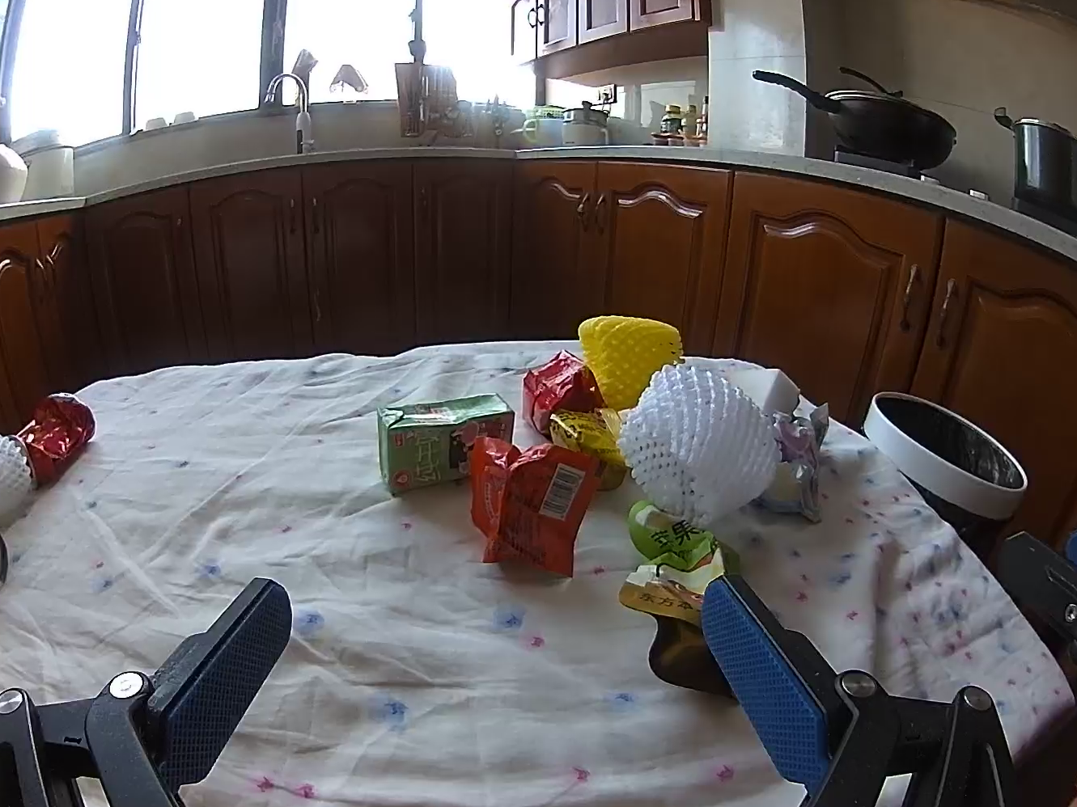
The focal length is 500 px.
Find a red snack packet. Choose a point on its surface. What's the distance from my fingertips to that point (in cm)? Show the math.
Where the fingertips would meet: pixel (491, 566), depth ≈ 13.1 cm
Red snack packet: pixel (532, 498), depth ≈ 25.4 cm
Forward = object depth - fingertip depth = 25.4 - 13.1 = 12.3 cm
Right of the fingertips ≈ 2.1 cm
Down from the fingertips ≈ -0.3 cm
Total distance = √(forward² + right² + down²) = √(12.3² + 2.1² + (-0.3)²) = 12.5 cm
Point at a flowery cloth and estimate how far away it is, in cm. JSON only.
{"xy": [460, 761], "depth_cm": 15.6}
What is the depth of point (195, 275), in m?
1.241
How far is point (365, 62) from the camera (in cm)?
157.4
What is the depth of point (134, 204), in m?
1.053
